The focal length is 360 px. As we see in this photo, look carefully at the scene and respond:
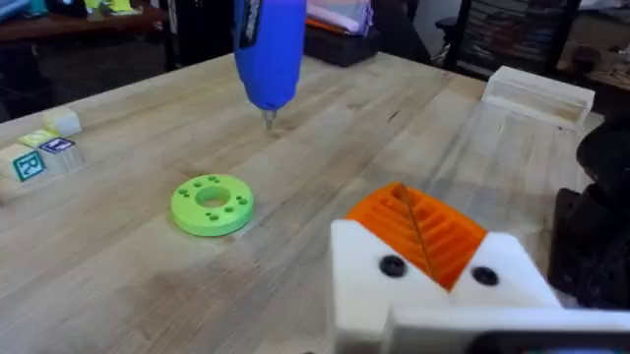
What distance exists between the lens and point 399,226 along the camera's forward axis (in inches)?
5.39

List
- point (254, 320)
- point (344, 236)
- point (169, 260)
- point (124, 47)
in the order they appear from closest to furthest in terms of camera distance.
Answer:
point (344, 236)
point (254, 320)
point (169, 260)
point (124, 47)

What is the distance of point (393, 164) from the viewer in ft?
1.732

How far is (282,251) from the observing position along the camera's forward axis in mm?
369

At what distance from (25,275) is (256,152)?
0.946 feet

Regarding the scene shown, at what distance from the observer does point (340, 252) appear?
11.8cm

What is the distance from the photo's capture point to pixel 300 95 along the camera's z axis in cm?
68.0

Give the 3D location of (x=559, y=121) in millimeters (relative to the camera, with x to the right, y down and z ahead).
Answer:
(485, -116, 702)

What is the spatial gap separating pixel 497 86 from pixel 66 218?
0.771 m

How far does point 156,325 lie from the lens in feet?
0.952

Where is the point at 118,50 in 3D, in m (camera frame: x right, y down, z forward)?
(-1.488, -1.001, 2.756)

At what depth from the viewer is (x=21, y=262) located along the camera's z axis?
0.325 meters

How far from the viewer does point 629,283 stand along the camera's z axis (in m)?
0.361

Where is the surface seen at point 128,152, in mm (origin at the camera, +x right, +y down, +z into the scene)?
(-244, -37, 476)

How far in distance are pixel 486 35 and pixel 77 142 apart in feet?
5.342

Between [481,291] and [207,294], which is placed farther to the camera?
[207,294]

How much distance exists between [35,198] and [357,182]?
37.5 centimetres

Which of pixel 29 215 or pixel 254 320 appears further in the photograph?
pixel 29 215

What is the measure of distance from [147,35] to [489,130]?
3.116m

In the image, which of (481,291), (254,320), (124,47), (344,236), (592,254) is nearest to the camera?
(481,291)

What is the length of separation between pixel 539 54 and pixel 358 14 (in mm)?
1124

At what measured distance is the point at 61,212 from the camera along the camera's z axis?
378 millimetres
